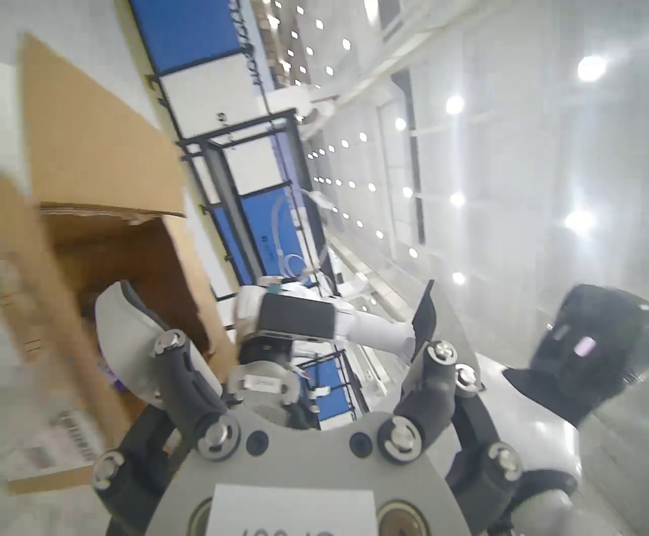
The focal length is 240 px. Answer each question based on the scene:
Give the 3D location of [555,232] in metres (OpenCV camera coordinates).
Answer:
(3.525, -0.571, 3.276)

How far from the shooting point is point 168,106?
2.514 meters

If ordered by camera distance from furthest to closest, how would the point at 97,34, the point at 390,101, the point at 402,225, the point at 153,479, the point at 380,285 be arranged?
1. the point at 380,285
2. the point at 402,225
3. the point at 390,101
4. the point at 97,34
5. the point at 153,479

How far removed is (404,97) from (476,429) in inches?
217.91

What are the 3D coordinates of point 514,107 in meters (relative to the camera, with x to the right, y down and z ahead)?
(2.817, -2.274, 3.109)

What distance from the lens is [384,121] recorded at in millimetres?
4768

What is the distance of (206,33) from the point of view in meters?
2.315

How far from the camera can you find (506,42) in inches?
112.16

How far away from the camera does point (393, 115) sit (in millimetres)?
4581

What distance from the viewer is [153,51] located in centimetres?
228.7

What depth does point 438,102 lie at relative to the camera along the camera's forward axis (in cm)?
385.7

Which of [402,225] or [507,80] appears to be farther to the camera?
[402,225]

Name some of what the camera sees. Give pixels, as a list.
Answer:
- box [96,167]

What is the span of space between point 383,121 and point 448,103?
133.3cm

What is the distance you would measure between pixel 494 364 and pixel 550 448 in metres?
0.171

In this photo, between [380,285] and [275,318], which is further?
[380,285]

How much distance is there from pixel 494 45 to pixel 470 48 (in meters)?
0.329

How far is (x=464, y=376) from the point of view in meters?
0.076
